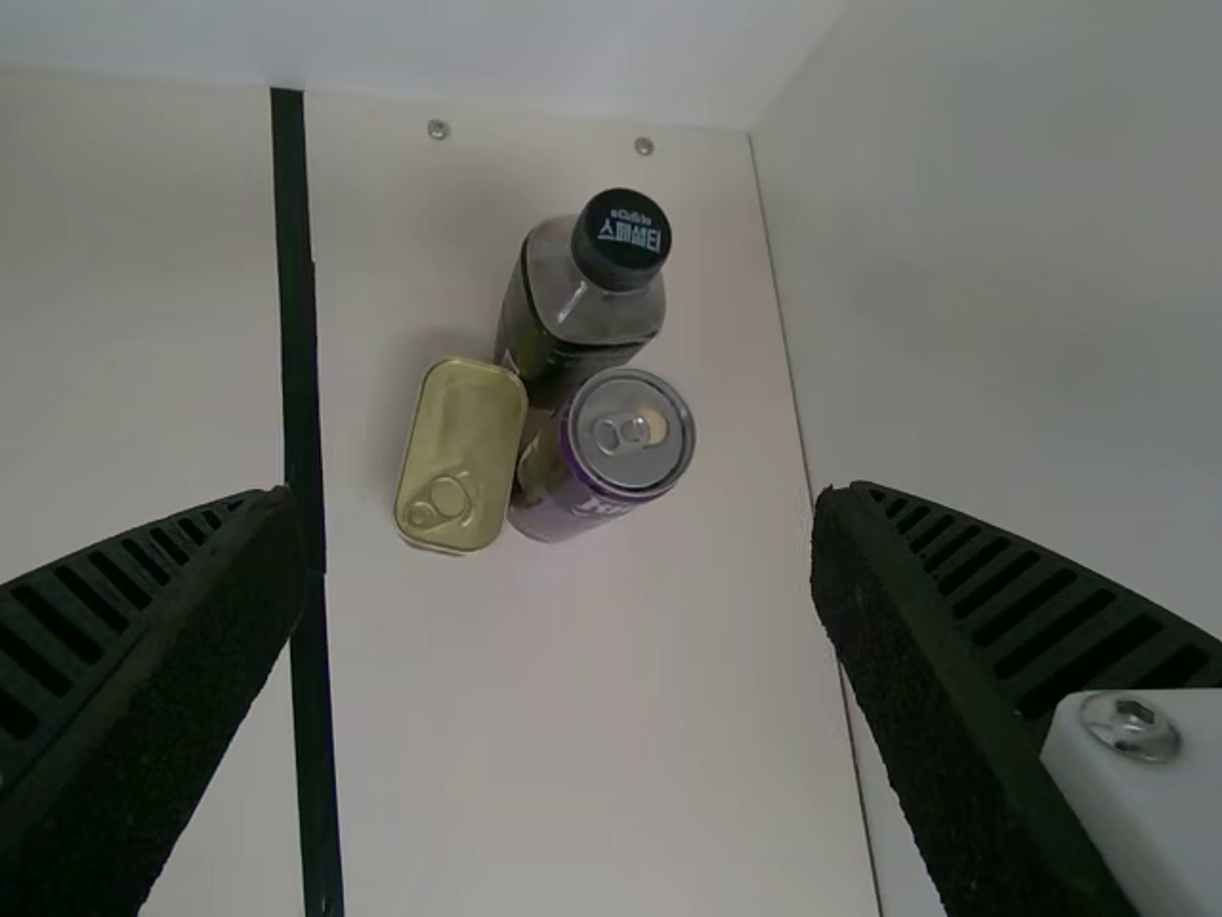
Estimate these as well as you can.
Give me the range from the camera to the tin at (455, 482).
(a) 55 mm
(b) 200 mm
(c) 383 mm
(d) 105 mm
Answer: c
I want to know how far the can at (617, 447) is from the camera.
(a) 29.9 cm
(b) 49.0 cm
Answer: a
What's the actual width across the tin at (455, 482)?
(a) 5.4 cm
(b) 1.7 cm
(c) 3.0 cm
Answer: a
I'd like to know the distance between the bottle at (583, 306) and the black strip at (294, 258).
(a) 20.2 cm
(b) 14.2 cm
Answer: a
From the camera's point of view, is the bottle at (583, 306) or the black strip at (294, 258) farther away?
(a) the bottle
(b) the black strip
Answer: b
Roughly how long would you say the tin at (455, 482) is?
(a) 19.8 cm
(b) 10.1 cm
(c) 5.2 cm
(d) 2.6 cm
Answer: b
